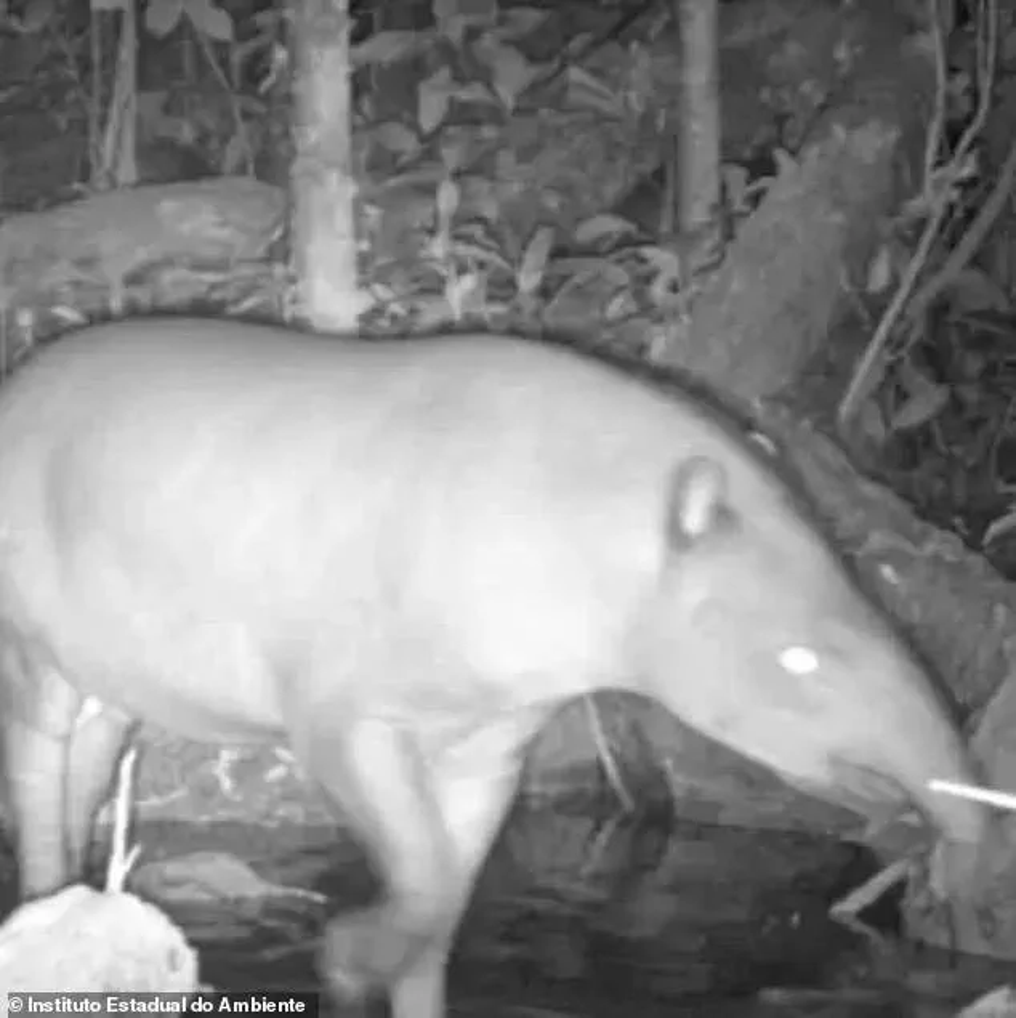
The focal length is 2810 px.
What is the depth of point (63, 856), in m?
3.845
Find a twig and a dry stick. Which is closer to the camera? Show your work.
Twig: pixel (122, 826), depth ~ 372.1 cm
Dry stick: pixel (891, 316), depth ~ 423.5 cm
Depths: 372.1 < 423.5
Closer to the camera: twig
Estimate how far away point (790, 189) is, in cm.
424.6
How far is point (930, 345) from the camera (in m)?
4.271
